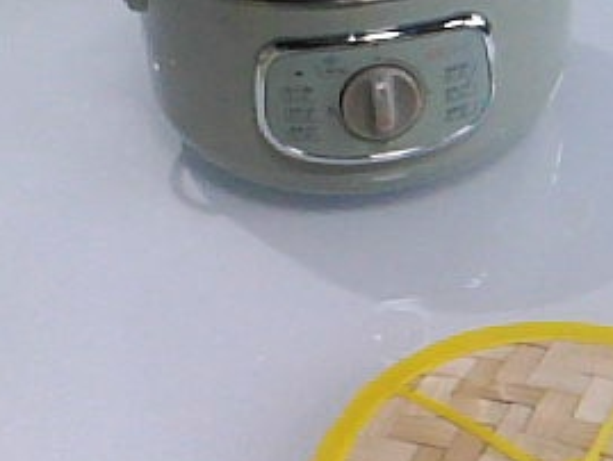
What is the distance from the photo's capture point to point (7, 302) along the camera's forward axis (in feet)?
1.971

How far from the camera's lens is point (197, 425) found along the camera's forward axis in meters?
0.530

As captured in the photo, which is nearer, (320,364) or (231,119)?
(320,364)

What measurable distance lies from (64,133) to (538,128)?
292mm

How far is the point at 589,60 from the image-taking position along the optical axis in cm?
71.6

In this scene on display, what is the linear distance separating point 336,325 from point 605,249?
14.7 centimetres

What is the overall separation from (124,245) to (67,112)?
0.140m

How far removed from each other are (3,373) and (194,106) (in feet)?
0.571

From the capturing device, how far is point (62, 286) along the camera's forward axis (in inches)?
23.92

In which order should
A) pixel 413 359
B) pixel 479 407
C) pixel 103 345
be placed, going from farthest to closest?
pixel 103 345 > pixel 413 359 > pixel 479 407

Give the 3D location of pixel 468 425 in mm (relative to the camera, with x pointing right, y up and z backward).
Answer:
(68, -83, -478)

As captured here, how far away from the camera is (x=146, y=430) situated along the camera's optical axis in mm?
530

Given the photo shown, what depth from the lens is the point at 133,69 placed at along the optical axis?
75.6cm

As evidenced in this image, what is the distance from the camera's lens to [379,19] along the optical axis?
21.17 inches

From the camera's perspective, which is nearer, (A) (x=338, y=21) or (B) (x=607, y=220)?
(A) (x=338, y=21)

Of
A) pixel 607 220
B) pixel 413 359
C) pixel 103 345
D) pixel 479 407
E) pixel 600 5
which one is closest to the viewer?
pixel 479 407

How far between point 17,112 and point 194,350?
25.3 cm

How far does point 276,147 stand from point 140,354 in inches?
5.05

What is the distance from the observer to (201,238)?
0.626 m

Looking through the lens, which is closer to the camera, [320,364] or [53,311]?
[320,364]

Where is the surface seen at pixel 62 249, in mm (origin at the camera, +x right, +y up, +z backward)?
(-138, -11, -629)

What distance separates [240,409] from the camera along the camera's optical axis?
535mm

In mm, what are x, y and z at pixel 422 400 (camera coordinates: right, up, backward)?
(51, -75, -499)
